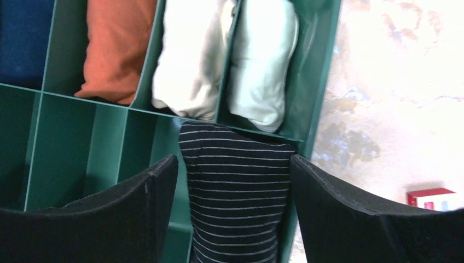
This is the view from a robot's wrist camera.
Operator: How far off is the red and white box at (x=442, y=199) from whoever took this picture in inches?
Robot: 8.6 inches.
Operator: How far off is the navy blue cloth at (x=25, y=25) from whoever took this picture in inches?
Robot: 6.6 inches.
